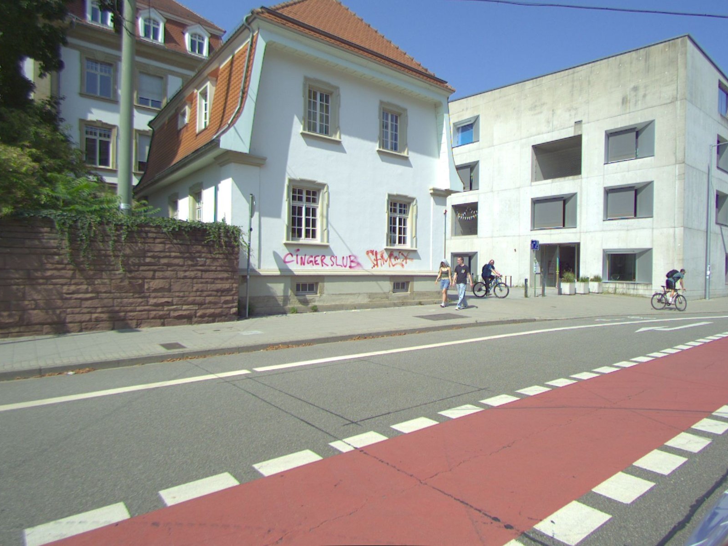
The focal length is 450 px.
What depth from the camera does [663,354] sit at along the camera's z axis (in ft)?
26.1

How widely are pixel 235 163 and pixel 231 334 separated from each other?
5055 millimetres

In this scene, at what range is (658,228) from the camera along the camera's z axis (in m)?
24.3

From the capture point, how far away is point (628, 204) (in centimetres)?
2583

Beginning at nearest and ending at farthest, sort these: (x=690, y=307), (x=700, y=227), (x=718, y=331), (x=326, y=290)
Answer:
(x=718, y=331), (x=326, y=290), (x=690, y=307), (x=700, y=227)

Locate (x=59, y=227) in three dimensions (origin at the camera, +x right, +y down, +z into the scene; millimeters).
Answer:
(-6133, -894, 9280)

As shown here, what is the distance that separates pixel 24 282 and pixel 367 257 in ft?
30.6

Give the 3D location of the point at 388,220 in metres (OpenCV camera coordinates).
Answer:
(0.88, -1.78, 15.84)

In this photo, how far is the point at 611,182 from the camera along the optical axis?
2628 cm

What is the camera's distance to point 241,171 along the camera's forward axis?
12.6m

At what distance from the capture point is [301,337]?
9.45 metres

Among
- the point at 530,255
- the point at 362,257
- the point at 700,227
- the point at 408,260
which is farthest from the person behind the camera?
the point at 530,255

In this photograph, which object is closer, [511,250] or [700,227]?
[700,227]

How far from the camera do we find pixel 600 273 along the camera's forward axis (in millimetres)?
26141

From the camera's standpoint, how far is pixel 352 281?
48.7ft

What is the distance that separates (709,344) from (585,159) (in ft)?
69.3

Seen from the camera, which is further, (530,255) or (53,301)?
(530,255)

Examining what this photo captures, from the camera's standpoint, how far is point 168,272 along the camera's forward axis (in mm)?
10641

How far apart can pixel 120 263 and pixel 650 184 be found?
26.4 meters

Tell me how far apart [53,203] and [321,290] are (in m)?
7.12

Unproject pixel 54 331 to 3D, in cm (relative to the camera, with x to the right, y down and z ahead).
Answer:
(-626, 114, 933)

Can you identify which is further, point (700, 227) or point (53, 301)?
point (700, 227)

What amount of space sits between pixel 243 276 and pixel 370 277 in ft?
14.7
